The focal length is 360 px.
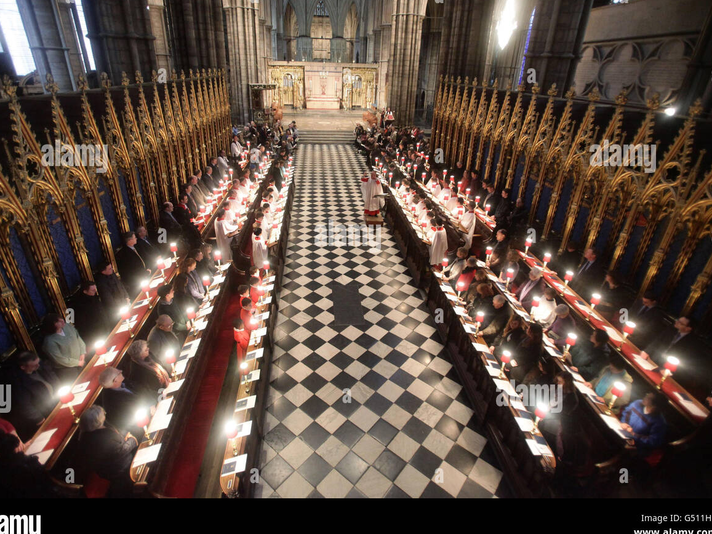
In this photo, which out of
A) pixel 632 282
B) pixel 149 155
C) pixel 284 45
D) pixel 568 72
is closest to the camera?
pixel 632 282

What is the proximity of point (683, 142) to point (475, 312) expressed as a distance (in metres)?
4.60

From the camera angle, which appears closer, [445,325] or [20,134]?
[20,134]

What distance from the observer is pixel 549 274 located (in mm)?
8469

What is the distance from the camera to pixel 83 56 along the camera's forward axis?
23949mm

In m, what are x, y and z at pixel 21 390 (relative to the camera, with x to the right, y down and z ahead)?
(-4.09, 1.51, 4.37)

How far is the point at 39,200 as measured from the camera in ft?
18.3

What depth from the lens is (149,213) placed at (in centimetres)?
992

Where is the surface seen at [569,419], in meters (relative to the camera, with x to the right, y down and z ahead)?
(2.76, 1.98, 4.81)

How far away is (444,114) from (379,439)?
16.5m

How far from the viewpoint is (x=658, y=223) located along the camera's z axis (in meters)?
7.09

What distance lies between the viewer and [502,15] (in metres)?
23.3

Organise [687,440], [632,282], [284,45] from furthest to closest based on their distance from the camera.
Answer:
[284,45] > [632,282] > [687,440]

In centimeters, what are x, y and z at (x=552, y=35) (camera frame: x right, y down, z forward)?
(609, -719, 1146)

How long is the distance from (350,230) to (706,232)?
9.47m

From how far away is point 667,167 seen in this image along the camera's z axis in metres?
6.76

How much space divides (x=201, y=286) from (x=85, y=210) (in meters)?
2.65

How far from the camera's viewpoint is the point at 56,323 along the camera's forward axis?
4972mm

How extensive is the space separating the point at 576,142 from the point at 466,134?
7478 millimetres

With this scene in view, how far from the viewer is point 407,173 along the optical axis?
17.1 meters

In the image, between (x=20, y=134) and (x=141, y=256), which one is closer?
(x=20, y=134)

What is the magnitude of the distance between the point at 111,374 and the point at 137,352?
464mm

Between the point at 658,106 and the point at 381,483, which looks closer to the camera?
the point at 381,483
